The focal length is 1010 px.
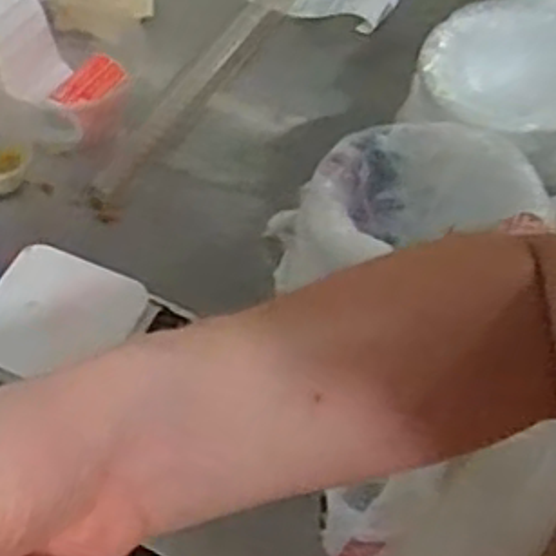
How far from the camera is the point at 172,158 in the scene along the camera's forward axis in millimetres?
1019

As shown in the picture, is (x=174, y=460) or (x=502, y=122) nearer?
(x=174, y=460)

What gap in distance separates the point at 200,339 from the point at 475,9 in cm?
72.4

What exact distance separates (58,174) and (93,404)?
2.422 ft

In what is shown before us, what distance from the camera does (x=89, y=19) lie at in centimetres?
111.2

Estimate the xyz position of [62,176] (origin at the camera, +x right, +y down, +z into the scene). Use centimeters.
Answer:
(-22.0, -10.4, 101.2)

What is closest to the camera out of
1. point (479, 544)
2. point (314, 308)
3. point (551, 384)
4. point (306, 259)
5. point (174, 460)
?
point (174, 460)

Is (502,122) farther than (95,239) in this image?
No

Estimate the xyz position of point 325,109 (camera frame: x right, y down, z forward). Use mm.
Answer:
(49, -178, 1075)

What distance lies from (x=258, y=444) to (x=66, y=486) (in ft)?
0.284

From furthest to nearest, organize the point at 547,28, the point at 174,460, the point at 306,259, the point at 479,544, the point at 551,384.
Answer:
the point at 547,28 → the point at 306,259 → the point at 479,544 → the point at 551,384 → the point at 174,460

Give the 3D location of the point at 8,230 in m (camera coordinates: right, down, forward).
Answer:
(-0.277, -0.048, 1.015)

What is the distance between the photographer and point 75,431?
0.982ft

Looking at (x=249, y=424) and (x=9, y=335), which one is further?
(x=9, y=335)

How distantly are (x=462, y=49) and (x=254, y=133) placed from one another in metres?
0.221

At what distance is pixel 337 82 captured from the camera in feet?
3.564

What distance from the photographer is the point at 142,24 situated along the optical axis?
112.3 centimetres

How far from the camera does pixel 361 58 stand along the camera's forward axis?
1095 mm

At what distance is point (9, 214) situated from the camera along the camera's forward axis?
100.9 centimetres

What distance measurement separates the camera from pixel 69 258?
2.959ft

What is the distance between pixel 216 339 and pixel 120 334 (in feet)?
1.803

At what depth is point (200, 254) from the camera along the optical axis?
3.311 feet
